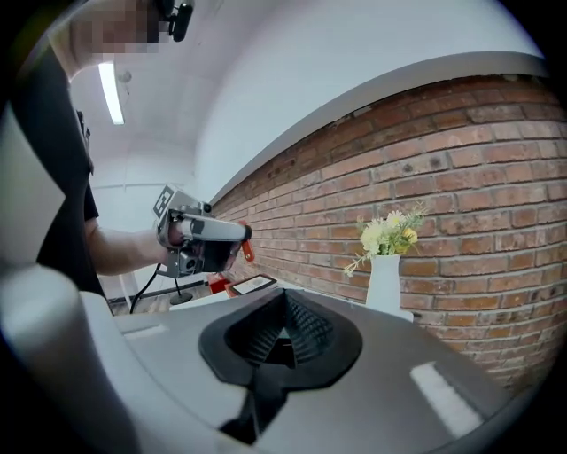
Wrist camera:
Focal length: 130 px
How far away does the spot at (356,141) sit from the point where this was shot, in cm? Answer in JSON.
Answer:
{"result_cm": 39.7}
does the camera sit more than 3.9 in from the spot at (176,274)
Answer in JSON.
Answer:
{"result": true}
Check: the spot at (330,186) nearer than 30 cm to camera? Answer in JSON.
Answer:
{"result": false}
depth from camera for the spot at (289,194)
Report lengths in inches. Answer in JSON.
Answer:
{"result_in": 26.3}
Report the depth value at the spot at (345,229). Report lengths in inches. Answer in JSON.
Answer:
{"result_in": 18.3}
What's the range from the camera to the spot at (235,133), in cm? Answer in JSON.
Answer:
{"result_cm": 78.9}
